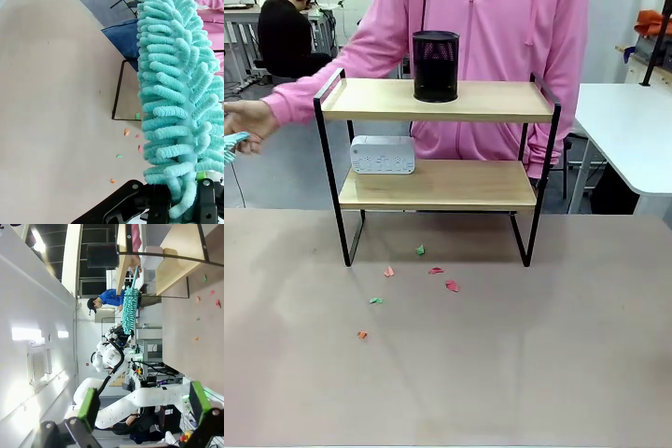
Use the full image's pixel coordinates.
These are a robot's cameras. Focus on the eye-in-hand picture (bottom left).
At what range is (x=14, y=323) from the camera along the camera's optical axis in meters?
2.346

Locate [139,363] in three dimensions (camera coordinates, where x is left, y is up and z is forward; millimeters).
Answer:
(-402, -404, 2468)

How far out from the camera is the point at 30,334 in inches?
114.50

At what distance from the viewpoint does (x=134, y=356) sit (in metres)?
2.708

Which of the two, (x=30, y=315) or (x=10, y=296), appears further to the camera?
(x=30, y=315)

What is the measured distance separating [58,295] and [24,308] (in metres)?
1.958

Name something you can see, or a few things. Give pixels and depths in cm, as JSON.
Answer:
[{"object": "shelf", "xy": [180, 247], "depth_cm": 42.8}]

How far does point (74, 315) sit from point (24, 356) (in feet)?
13.344

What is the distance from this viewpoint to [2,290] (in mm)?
1924

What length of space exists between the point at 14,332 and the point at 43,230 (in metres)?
6.125

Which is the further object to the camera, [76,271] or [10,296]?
[76,271]

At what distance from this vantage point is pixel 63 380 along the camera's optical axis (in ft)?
16.246

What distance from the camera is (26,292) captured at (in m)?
2.654

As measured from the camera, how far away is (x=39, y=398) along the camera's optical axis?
10.357ft

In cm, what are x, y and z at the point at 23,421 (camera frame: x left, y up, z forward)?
(152.1, -141.5, 234.4)

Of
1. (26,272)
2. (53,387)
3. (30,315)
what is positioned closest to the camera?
(26,272)

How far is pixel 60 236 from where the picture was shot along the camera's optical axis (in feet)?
20.262

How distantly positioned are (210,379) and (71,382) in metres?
5.983
